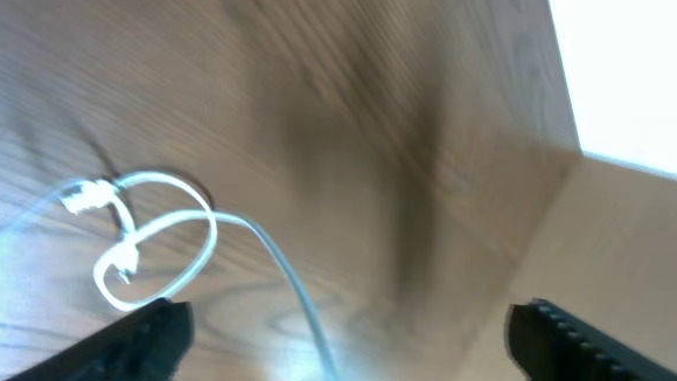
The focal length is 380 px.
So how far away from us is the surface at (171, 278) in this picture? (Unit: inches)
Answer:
12.5 in
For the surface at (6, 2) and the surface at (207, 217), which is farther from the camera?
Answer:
the surface at (207, 217)
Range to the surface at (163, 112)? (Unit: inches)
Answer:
10.5 in
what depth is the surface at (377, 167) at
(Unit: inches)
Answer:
17.2 in
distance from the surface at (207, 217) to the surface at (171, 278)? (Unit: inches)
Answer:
2.3 in
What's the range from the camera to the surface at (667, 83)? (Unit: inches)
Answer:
22.8 in
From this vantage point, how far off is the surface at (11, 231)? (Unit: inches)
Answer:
9.3 in
